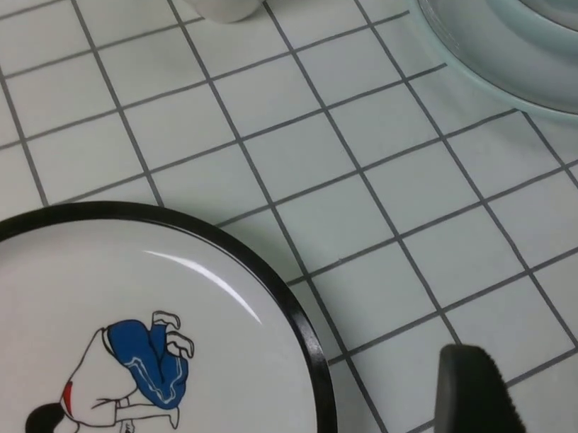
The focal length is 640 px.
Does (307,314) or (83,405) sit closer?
(83,405)

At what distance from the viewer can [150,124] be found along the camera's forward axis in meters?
0.329

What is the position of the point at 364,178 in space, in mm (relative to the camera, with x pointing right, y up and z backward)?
(38, 19, -319)

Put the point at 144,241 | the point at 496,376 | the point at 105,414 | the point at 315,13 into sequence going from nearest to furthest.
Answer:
1. the point at 496,376
2. the point at 105,414
3. the point at 144,241
4. the point at 315,13

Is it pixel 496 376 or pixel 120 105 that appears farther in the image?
pixel 120 105

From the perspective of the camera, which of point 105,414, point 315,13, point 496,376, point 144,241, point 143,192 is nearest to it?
point 496,376

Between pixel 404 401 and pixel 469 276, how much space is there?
0.222 ft

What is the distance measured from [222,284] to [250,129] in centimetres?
9.1

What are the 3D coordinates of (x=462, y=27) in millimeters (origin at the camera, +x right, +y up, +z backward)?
(94, 103, -348)

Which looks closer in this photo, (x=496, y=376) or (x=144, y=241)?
(x=496, y=376)

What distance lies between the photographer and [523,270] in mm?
300

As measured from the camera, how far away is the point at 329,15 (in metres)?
0.365

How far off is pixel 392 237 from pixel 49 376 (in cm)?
16.2

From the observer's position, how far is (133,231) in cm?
28.2

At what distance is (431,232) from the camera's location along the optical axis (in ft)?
1.007

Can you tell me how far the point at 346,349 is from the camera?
0.281 metres

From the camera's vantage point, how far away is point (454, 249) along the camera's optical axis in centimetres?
30.3

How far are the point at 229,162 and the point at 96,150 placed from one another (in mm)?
66

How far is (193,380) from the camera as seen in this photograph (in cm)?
26.6

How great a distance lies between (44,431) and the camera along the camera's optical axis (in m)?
0.256

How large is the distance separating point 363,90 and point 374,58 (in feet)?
0.076

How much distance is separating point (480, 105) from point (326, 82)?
3.29 inches

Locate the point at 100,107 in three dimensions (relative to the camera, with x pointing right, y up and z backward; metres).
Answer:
(-0.096, 0.055, -0.332)
